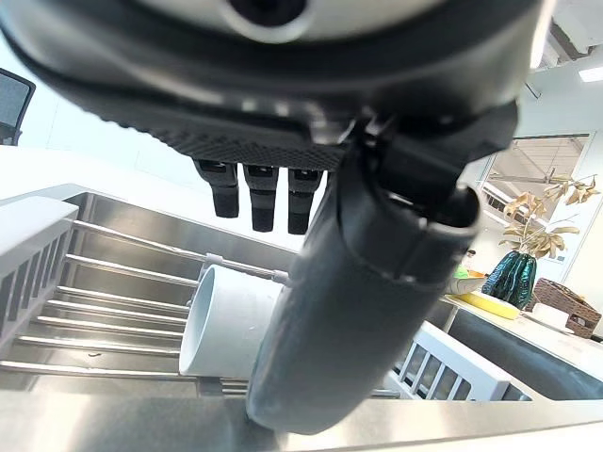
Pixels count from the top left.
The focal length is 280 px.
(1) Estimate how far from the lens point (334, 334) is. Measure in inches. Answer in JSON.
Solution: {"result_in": 2.5}
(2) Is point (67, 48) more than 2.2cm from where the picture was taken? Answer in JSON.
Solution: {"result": true}
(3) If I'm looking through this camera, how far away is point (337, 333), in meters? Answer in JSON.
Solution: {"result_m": 0.062}
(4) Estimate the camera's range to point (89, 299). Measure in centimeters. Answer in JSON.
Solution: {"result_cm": 29.0}
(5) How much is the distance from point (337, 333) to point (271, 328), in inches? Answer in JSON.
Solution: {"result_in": 0.9}
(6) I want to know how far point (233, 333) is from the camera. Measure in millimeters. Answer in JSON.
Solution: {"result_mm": 211}
